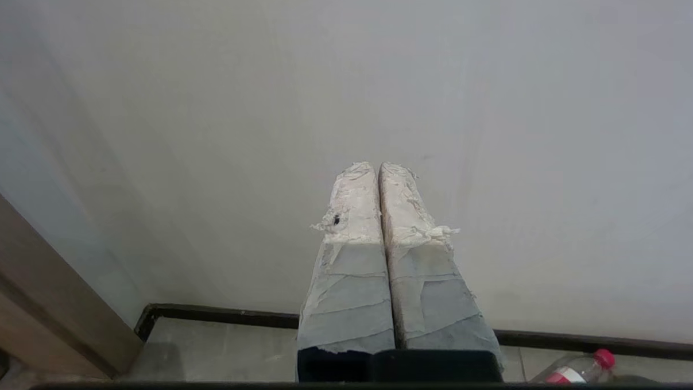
- lens-to-spot at pixel (419, 59) distance: 39.0 cm
- more distant: the spot at pixel (415, 101) or the spot at pixel (283, 256): the spot at pixel (283, 256)
- est. distance the spot at pixel (419, 59) to the spot at pixel (659, 17): 21.8 cm
- the spot at pixel (185, 49) distance from lens: 41.2 cm
- the spot at pixel (342, 18) z-depth: 37.0 cm
- the spot at pixel (348, 91) depth value: 42.4 cm
